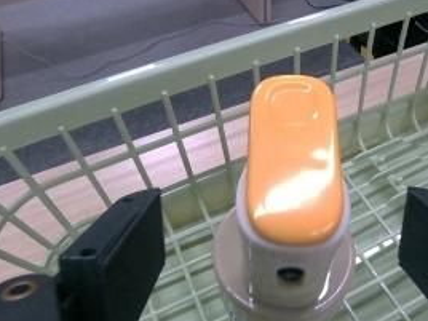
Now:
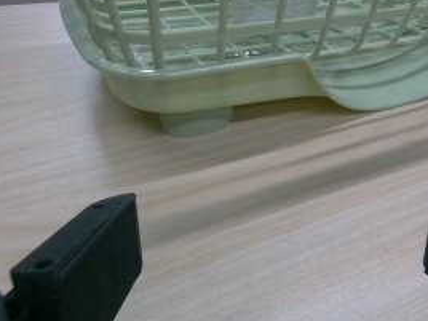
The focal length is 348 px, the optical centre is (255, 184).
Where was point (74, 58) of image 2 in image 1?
hidden
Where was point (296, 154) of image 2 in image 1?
out of view
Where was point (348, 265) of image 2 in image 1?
out of view
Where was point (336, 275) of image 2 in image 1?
out of view
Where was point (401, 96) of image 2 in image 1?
out of view
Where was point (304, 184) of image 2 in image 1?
out of view
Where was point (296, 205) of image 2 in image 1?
out of view
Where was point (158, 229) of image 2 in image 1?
out of view
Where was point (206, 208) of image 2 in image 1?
out of view
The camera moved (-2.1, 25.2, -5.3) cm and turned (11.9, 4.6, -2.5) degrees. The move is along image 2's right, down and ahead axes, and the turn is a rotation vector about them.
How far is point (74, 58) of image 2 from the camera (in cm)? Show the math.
Match in image 1: hidden, so can't triangulate
Depth by eye ~ 27.9 cm
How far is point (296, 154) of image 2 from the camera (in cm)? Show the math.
Match in image 1: out of view, so can't triangulate
Depth by eye ~ 20.0 cm
